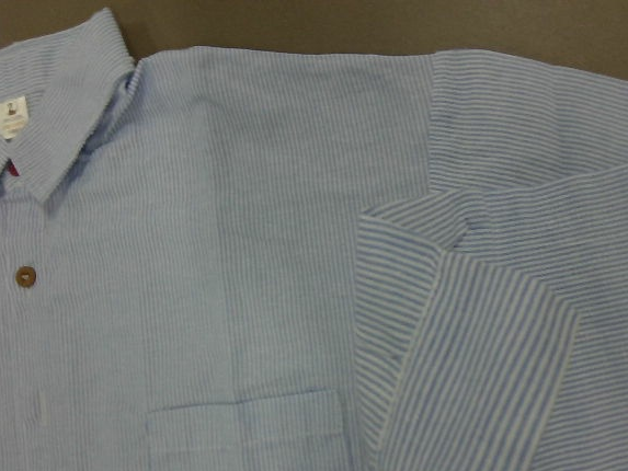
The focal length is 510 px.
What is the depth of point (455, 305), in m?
0.22
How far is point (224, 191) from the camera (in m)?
0.29
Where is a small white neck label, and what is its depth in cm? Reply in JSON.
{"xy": [13, 115], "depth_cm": 32.5}
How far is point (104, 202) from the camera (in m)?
0.31
